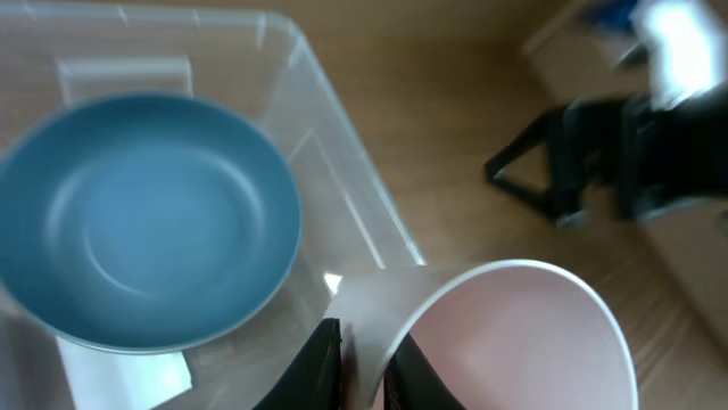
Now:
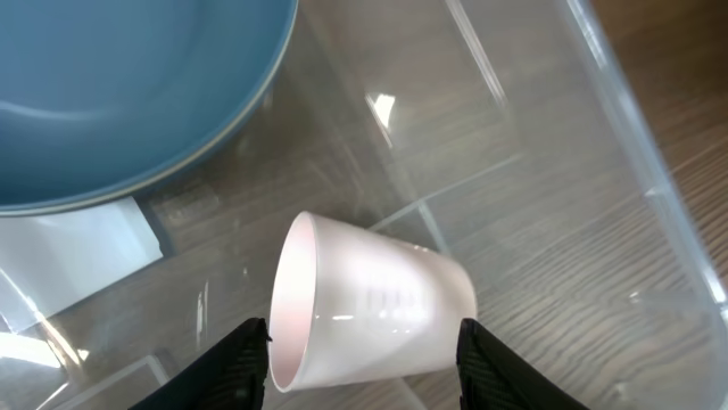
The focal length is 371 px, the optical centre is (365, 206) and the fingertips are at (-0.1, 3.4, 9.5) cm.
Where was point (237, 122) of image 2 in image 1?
[260, 309]
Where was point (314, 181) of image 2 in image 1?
[293, 337]
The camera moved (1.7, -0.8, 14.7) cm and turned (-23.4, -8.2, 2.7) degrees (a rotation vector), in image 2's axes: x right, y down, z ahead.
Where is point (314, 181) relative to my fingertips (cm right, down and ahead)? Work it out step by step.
Match in image 1: (293, 337)
Lens distortion: small
Without the rotation = (293, 337) rotated by (23.4, 8.2, -2.7) degrees = (352, 181)
Disparity in x = 352 − 314 = 38 px
Pixels from centre = 352 − 365 = -13 px
Depth = (focal length × move right − pixels from centre × move ahead) / disparity = (371 × 1.7 − (-13) × 14.7) / 38 = (630.7 − (-191.1)) / 38 = 821.8 / 38 = 21.6 cm
Right of the camera = (x − centre x) × depth / focal length = (314 − 365) × 21.6 / 371 = -3.0 cm
Down from the camera = (y − centre y) × depth / focal length = (181 − 206) × 21.6 / 371 = -1.5 cm
From the fingertips = (right, down, depth) − fingertips = (-3.0, -1.5, 21.6) − (-0.1, 3.4, 9.5) = (-2.9, -4.9, 12.1) cm
Is that point where the fingertips would close? no
